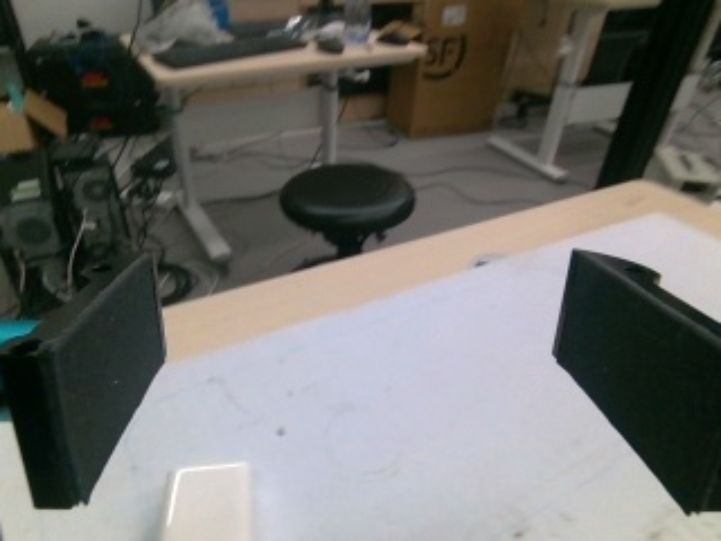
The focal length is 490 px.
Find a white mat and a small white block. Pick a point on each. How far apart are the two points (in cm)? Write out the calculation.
White mat: pixel (467, 382), depth ~ 35.7 cm
Small white block: pixel (208, 501), depth ~ 25.6 cm
Gap in the image plane ~ 17.2 cm
Depth gap = 35.7 - 25.6 = 10.1 cm
Distance = sqrt(gap in the image plane**2 + depth gap**2) = sqrt(17.2**2 + 10.1**2) = 19.9 cm
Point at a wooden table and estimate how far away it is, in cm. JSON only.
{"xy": [345, 289], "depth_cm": 46.3}
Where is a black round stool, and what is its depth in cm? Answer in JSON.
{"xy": [348, 201], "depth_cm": 106.2}
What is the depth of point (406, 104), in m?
2.501
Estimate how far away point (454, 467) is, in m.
0.302
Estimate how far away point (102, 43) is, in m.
2.324
